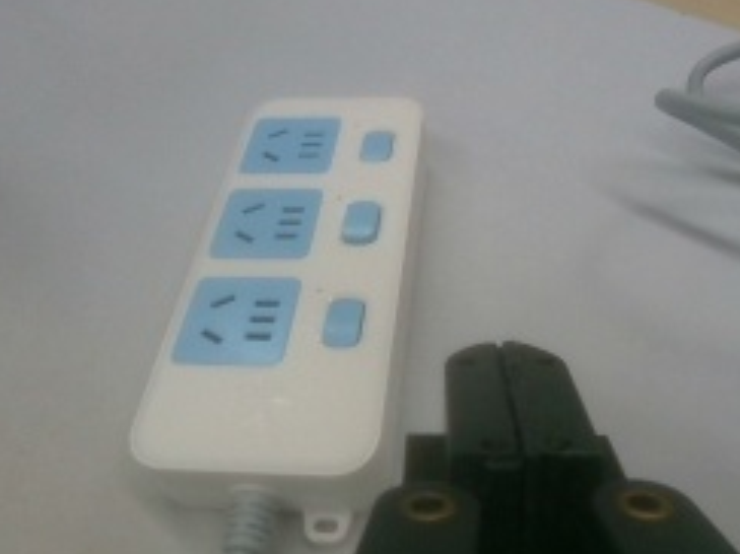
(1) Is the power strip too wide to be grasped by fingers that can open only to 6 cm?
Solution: yes
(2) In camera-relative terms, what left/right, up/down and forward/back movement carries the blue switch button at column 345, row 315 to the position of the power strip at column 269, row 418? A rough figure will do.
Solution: left: 2 cm / down: 3 cm / back: 2 cm
